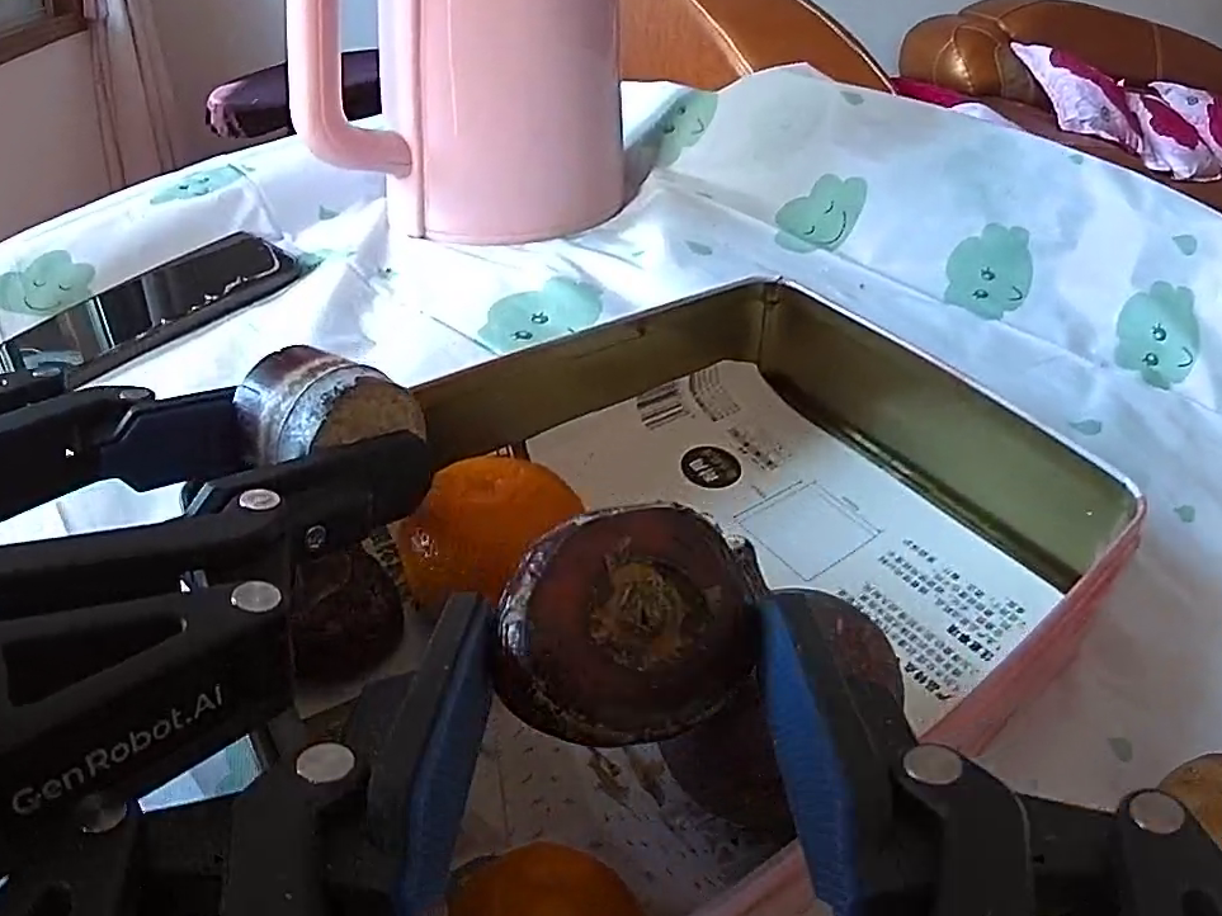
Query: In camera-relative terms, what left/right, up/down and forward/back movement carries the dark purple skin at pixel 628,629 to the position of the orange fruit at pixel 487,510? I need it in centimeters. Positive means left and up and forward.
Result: 3.2, 0.9, 6.8
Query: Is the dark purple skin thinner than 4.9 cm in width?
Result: yep
